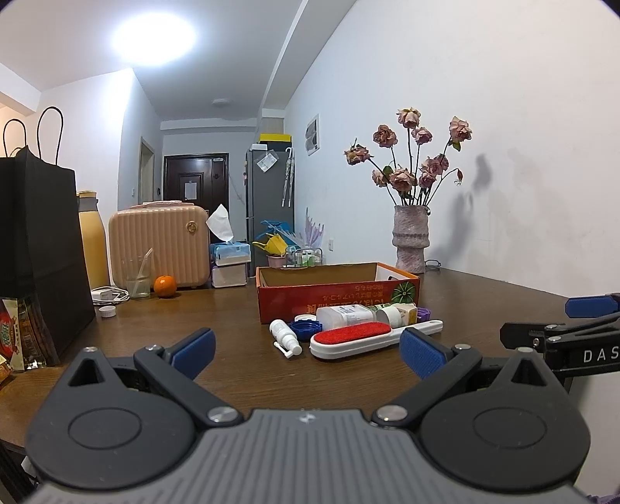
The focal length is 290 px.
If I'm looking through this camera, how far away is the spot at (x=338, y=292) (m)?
Around 0.53 metres.

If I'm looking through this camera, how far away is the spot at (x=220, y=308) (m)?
Around 0.61 metres.

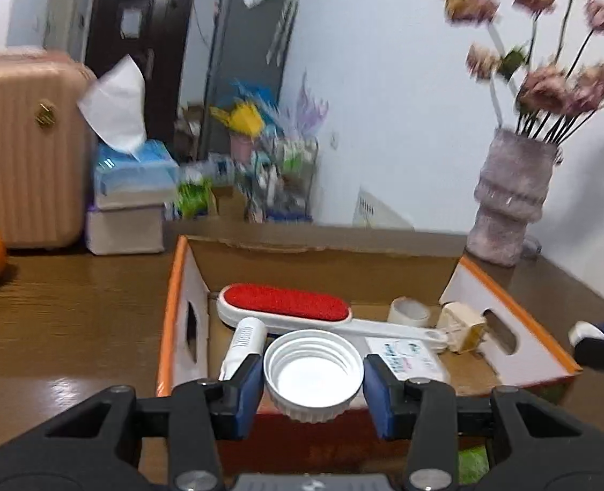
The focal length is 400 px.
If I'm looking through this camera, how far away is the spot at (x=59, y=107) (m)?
Around 0.37 metres.

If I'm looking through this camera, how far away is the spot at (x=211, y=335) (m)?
Around 0.36 metres.

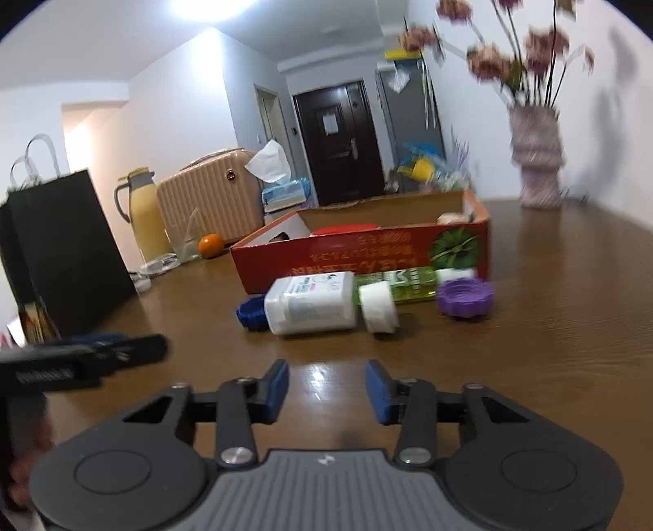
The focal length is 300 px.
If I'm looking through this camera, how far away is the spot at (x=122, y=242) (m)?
Around 3.29 metres.

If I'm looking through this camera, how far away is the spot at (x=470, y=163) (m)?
Around 1.82 metres.

